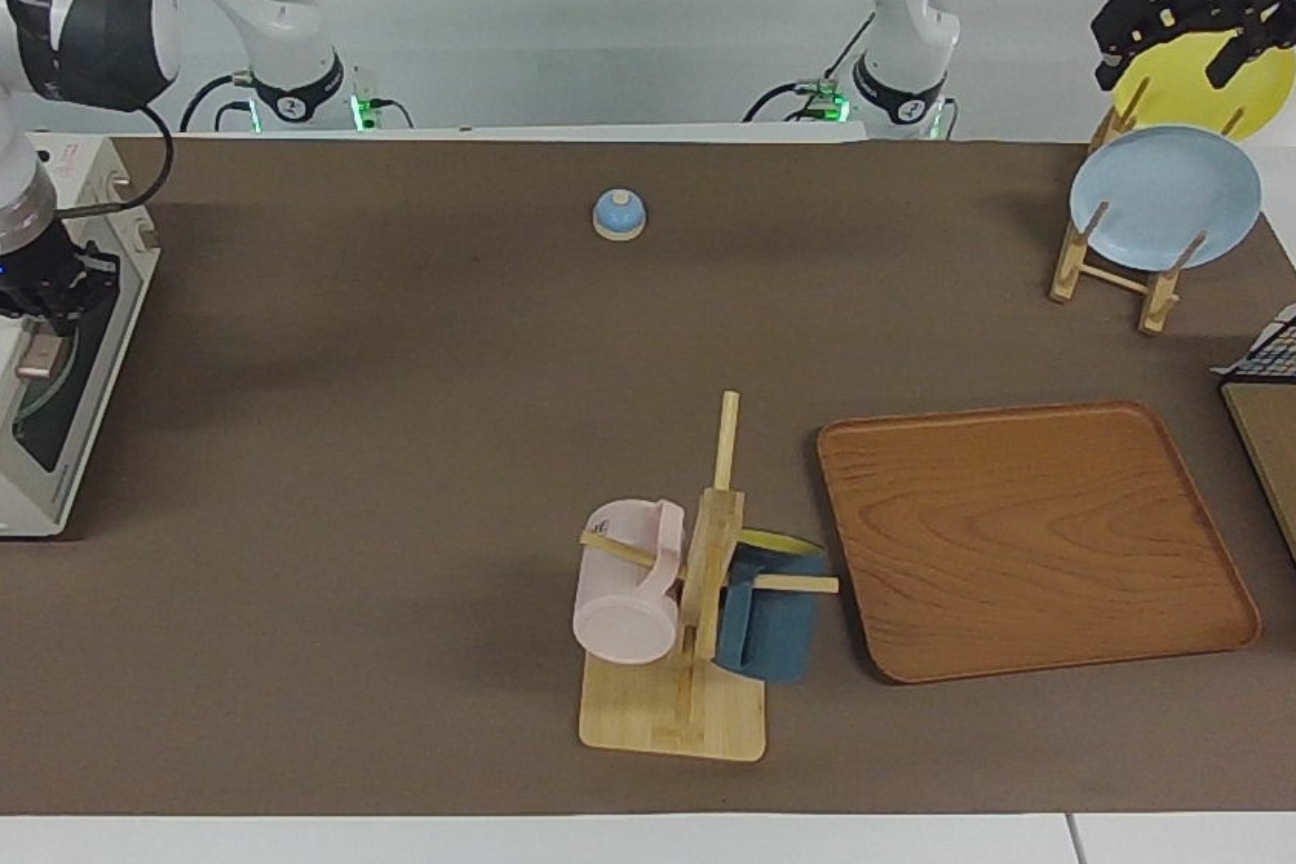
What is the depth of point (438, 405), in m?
1.009
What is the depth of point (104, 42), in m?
0.609
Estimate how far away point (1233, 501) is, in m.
0.961
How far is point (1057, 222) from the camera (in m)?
1.168
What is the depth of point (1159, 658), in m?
0.860
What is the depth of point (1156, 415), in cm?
101.3
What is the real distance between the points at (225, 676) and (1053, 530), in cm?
79.2
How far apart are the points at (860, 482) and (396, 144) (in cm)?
71.7
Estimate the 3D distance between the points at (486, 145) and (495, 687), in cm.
68.8
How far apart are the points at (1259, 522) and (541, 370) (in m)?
0.745
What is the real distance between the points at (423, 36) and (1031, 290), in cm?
124.0
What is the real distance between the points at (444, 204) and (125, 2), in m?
0.579
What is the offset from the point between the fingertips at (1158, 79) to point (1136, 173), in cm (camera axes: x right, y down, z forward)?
16.0, 2.4, 31.0
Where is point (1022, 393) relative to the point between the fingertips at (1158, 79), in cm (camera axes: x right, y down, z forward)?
1.7, 26.8, 27.6
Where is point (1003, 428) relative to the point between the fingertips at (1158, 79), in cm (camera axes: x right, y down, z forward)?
-1.5, 30.3, 24.6
